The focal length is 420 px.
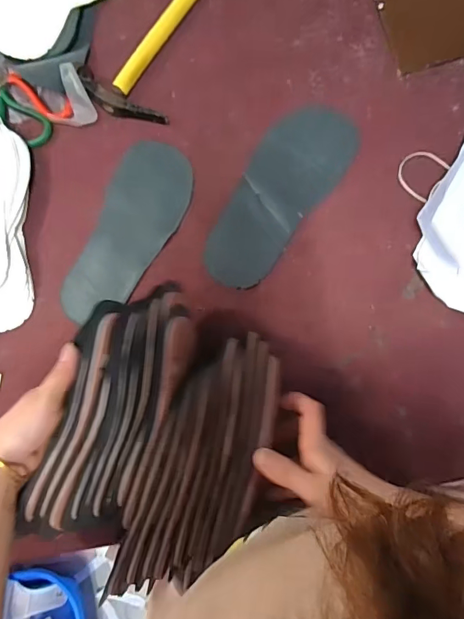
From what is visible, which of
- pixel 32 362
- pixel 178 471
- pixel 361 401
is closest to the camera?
pixel 178 471

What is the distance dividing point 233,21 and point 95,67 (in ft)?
0.608

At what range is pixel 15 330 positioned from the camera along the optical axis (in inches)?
20.56

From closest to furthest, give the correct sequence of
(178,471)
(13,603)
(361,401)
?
(178,471) → (361,401) → (13,603)

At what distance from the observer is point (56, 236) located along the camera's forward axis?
53.5 cm

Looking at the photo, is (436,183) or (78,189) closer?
(436,183)

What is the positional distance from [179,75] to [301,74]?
154 mm

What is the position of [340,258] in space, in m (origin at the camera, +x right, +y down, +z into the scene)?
(0.124, -0.056, 0.478)

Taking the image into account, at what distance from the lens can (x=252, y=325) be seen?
0.482 m

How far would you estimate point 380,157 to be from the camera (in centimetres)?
49.3

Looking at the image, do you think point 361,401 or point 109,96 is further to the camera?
point 109,96

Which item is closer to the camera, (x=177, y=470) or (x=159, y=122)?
(x=177, y=470)

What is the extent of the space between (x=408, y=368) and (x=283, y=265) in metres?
0.181

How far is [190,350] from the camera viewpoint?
422 millimetres

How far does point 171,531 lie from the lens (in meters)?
0.391

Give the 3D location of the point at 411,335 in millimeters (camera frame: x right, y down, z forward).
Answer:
(197, 30, 456)

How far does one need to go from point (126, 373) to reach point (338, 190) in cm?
31.3

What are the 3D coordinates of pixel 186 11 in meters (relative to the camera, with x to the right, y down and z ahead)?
(-0.057, -0.373, 0.554)

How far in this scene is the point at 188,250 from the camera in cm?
49.9

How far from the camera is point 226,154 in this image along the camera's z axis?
1.701 ft

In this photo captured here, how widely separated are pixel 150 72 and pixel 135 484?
0.495 meters

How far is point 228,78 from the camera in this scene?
1.783 ft
